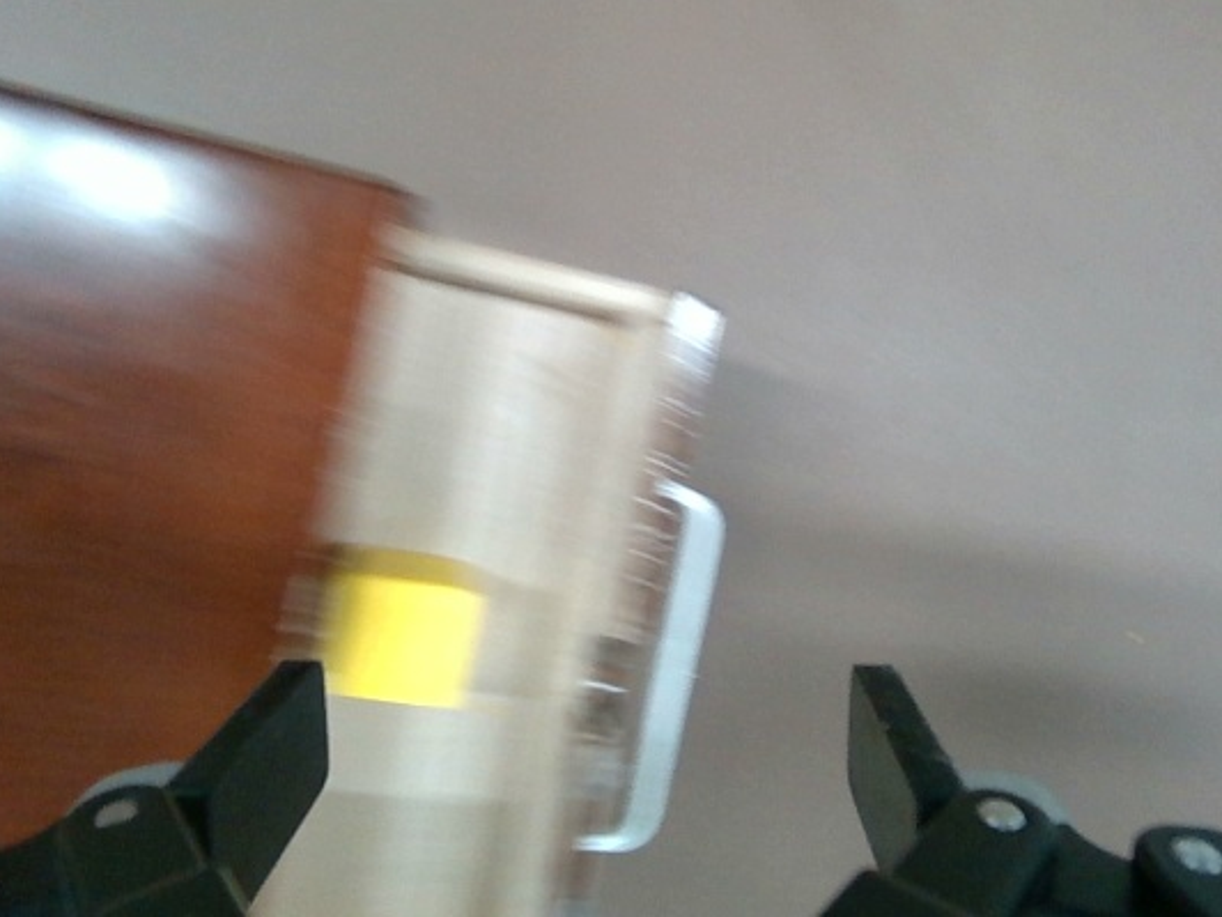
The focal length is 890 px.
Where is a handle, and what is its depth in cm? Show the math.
Position in the image: (699, 543)
Edges: (615, 851), (697, 492)
Size in pixels = sqrt((697 - 615)**2 + (851 - 492)**2) = 368 px
Real size ~ 22.5 cm
Distance from the camera = focal length * real size / size in pixels = 890 * 22.5 / 368 = 54.4 cm
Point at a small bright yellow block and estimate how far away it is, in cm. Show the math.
Position in the image: (403, 617)
Edges: (392, 699), (412, 551)
Size in pixels = sqrt((412 - 392)**2 + (699 - 551)**2) = 149 px
Real size ~ 6.3 cm
Distance from the camera = focal length * real size / size in pixels = 890 * 6.3 / 149 = 37.6 cm
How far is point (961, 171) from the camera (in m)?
0.57
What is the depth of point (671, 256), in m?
0.54
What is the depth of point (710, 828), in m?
0.55
